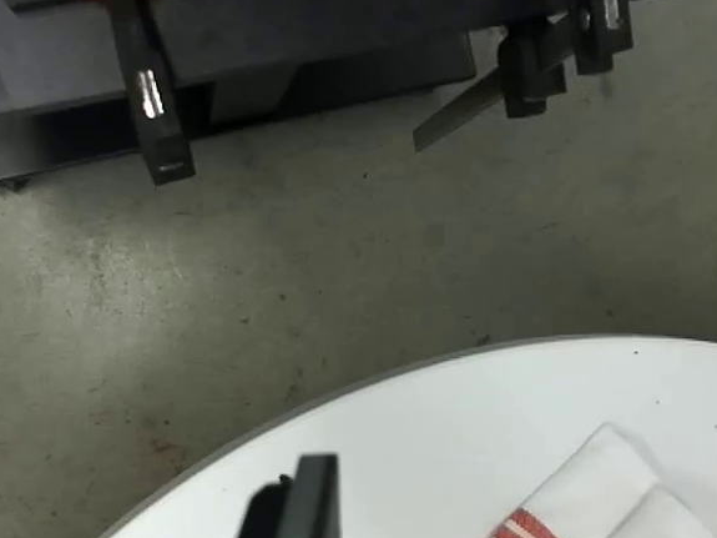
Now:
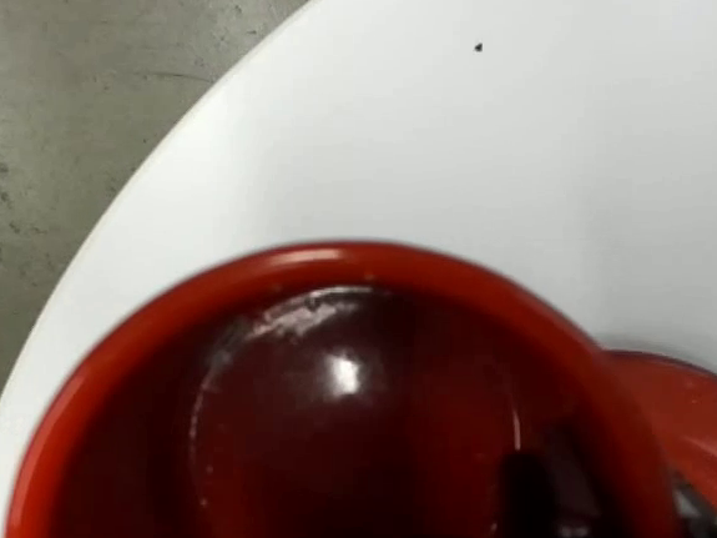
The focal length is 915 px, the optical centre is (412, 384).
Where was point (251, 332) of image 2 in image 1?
out of view
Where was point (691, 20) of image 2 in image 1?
out of view
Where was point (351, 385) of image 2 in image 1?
out of view
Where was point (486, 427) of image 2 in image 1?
out of view
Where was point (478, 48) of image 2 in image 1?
out of view
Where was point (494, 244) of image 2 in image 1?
out of view
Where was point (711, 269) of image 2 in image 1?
out of view
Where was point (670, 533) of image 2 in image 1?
on the gripper
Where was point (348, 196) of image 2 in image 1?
out of view
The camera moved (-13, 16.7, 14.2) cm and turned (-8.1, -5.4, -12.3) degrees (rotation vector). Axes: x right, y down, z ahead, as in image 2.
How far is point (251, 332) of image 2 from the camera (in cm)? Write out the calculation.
In image 1: out of view, so can't triangulate
Estimated depth ~ 18.0 cm
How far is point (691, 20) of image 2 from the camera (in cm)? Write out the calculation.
In image 1: out of view, so can't triangulate
Estimated depth ~ 37.6 cm
